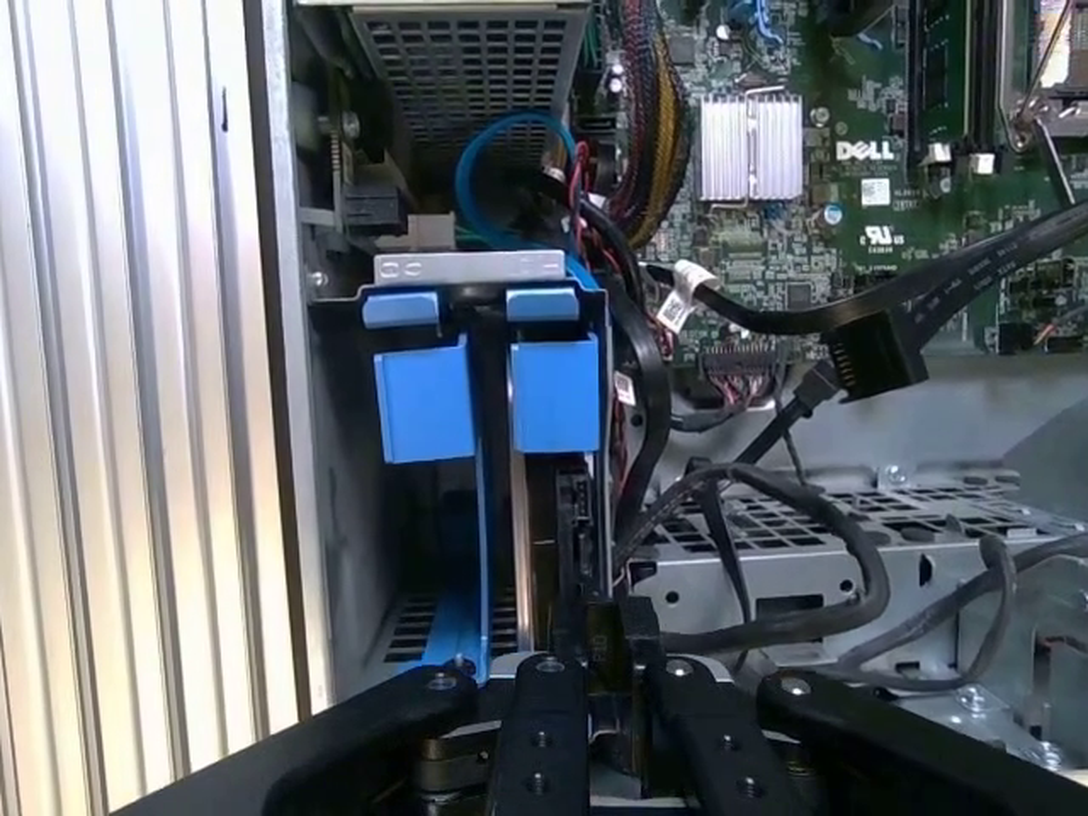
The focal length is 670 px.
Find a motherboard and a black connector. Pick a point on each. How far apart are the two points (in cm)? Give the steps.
Motherboard: at (878, 208), depth ≈ 29.5 cm
Black connector: at (874, 352), depth ≈ 11.7 cm
Difference across the image ≈ 12.1 cm
Depth difference = 29.5 − 11.7 = 17.8 cm
Straight-line distance = √(difference across the image² + depth difference²) = √(12.1² + 17.8²) = 21.5 cm
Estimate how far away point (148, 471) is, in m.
0.304
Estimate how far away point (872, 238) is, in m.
0.296
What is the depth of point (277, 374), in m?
0.142
